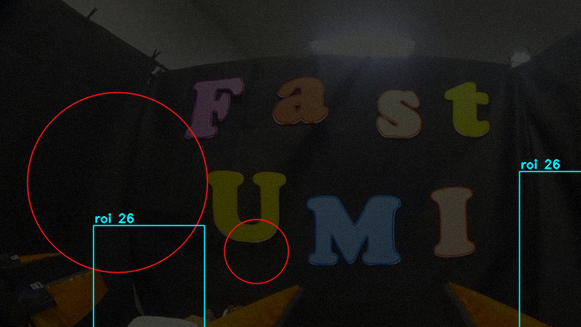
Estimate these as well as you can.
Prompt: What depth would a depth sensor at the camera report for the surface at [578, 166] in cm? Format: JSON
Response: {"estimate_cm": 52.5}

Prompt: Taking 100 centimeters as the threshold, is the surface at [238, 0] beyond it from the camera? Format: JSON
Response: {"estimate": true}

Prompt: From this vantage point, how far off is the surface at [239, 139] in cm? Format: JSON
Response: {"estimate_cm": 116.1}

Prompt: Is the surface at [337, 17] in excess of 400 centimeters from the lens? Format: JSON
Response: {"estimate": false}

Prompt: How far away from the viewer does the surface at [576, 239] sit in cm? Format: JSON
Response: {"estimate_cm": 49.5}

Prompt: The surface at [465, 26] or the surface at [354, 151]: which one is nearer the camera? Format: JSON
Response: {"estimate": "surface at [354, 151]"}

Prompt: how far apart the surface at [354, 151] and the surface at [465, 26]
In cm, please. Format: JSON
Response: {"estimate_cm": 251.6}

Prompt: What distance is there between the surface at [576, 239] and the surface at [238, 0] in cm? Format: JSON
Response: {"estimate_cm": 324.7}

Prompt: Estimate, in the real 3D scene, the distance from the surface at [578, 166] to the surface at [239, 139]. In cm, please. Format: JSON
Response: {"estimate_cm": 131.5}

